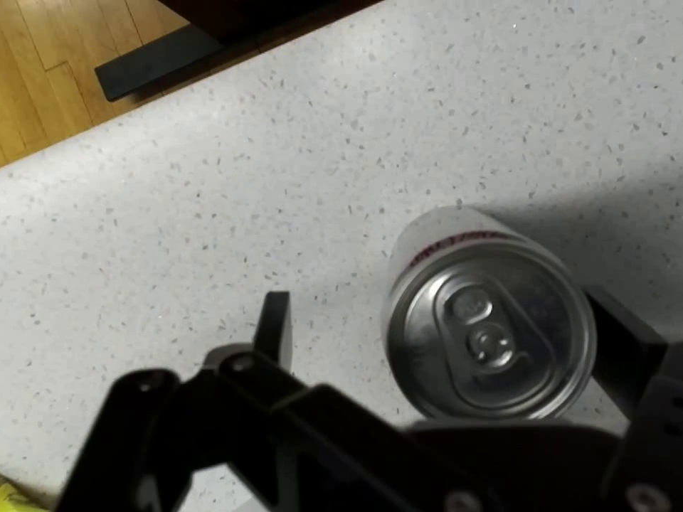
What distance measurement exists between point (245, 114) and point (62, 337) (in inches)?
5.83

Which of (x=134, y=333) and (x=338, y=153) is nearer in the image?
(x=338, y=153)

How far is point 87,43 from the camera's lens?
1.148 metres

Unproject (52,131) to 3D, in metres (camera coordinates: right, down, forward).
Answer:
(-0.669, -0.289, 1.198)

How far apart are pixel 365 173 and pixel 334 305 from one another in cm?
6.5

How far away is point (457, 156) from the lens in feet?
0.773

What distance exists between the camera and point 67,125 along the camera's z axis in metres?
1.193

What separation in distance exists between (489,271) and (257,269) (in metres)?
0.138

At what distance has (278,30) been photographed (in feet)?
3.547

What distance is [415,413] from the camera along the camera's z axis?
0.841 feet

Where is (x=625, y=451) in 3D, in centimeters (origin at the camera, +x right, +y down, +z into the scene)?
(4.3, 3.0, 8.0)

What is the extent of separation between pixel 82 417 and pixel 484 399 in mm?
222

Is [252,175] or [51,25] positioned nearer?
[252,175]

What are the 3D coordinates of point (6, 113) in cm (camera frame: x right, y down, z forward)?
(-77.5, -33.1, 119.8)

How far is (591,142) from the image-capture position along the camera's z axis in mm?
230

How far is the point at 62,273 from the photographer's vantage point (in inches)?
10.27

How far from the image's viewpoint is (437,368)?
0.145 metres

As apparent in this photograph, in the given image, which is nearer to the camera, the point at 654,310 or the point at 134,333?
the point at 654,310

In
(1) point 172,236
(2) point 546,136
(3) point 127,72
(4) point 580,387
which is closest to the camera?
(4) point 580,387

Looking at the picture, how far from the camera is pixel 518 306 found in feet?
0.462

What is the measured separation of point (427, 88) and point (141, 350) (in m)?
0.188

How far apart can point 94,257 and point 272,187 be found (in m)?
0.097

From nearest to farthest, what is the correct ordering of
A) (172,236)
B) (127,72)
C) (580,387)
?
(580,387)
(172,236)
(127,72)
